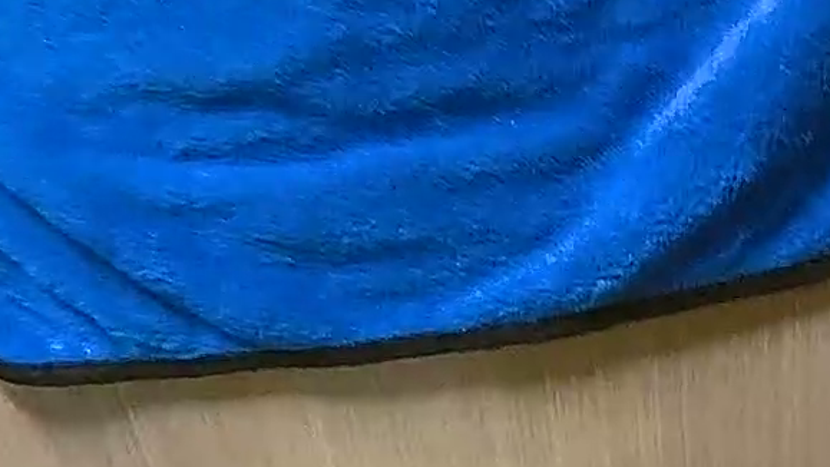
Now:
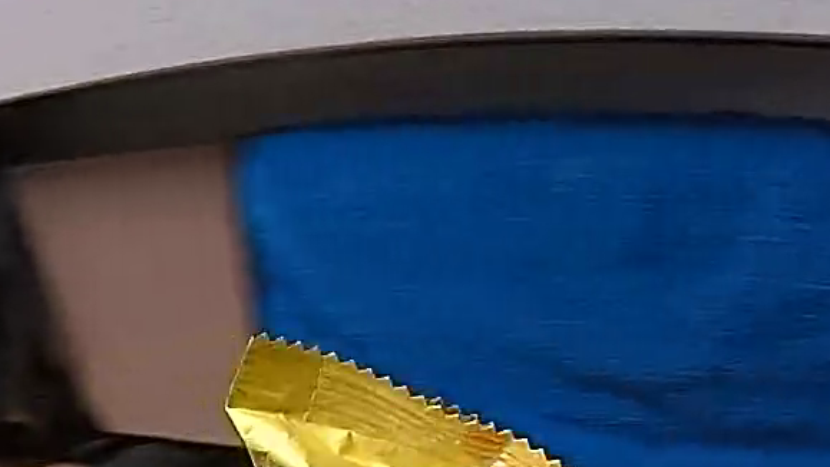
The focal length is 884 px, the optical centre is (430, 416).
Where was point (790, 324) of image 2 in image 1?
out of view
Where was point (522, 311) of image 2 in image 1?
[122, 42]
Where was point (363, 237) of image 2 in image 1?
out of view
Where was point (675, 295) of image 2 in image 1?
out of view
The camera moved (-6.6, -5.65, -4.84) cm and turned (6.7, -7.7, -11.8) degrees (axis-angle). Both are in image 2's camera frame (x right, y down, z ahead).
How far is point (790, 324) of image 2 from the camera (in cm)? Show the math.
Match in image 1: out of view, so can't triangulate
Depth ~ 26.2 cm
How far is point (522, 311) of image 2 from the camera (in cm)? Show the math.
Match in image 1: (122, 42)
Lens distortion: too large to triangulate
Depth ~ 29.2 cm
